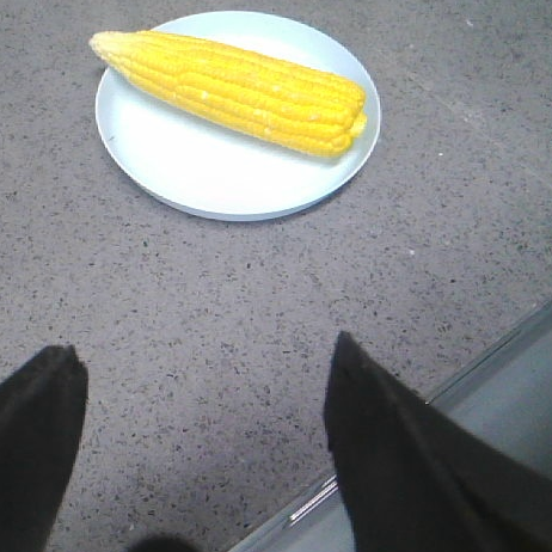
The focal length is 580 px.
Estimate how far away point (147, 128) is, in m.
0.386
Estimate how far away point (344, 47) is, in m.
0.442
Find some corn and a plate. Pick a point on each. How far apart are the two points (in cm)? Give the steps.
Corn: pixel (305, 109), depth ≈ 34.5 cm
Plate: pixel (212, 171), depth ≈ 36.8 cm
Gap in the image plane ≈ 6.4 cm
Depth gap = 36.8 - 34.5 = 2.3 cm
Straight-line distance = √(gap in the image plane² + depth gap²) = √(6.4² + 2.3²) = 6.8 cm
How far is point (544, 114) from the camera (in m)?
0.405
